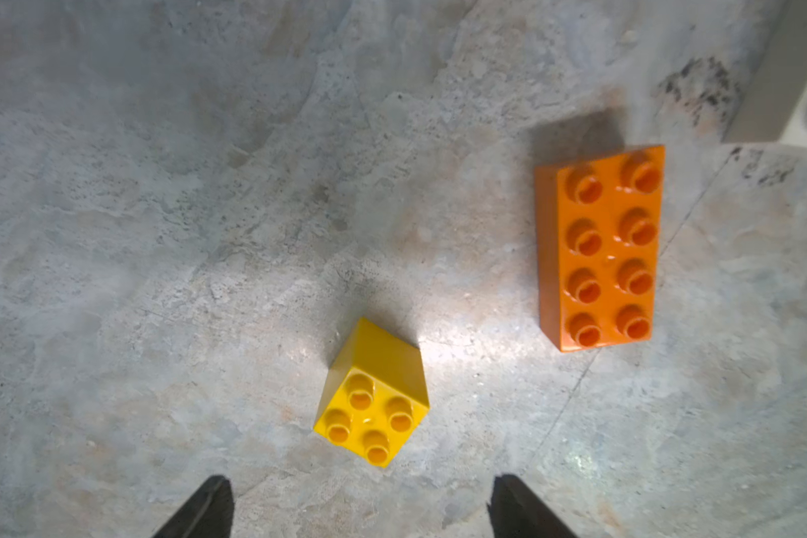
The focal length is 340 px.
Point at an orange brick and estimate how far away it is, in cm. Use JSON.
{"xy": [597, 199], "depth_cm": 10.7}
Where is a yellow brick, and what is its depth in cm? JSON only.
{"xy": [372, 411], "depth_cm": 12.1}
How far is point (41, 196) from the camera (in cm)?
14.4
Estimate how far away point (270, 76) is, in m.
0.12
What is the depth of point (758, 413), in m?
0.15
